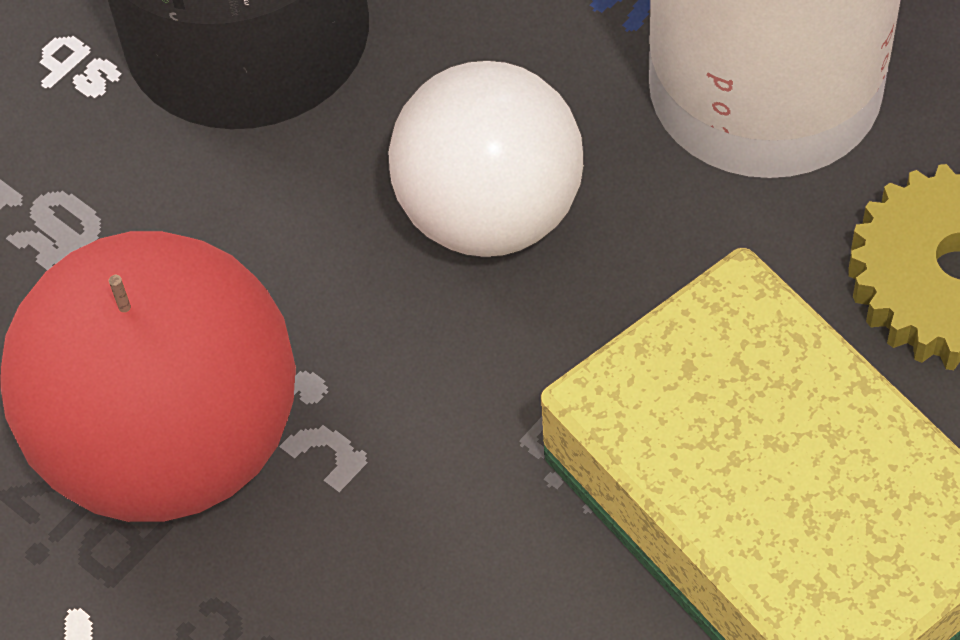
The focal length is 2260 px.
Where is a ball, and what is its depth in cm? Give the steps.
Position in the image: (486, 158)
Opposite edges: (486, 61), (486, 256)
Size in pixels = 256 - 61 = 195 px
Physical size ≈ 4.2 cm
Depth = focal length * physical size / size in pixels = 2260 * 4.2 / 195 = 48.7 cm
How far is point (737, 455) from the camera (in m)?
0.451
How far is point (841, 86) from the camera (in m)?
0.494
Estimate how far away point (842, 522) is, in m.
0.442
